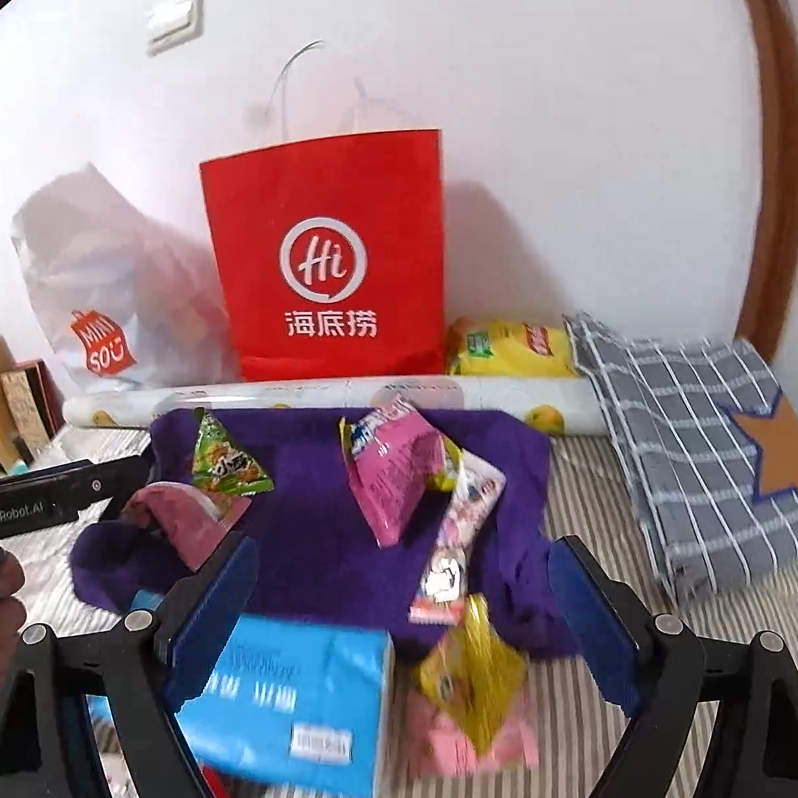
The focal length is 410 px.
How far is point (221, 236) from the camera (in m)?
0.333
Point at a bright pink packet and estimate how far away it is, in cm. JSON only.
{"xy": [394, 448], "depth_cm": 27.4}
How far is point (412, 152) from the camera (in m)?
0.270
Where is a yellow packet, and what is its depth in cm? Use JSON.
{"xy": [470, 674], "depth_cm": 14.7}
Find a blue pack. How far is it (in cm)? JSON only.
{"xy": [291, 707], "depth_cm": 14.2}
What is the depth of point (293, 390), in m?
0.372
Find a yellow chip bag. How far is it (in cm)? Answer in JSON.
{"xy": [478, 347], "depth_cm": 41.6}
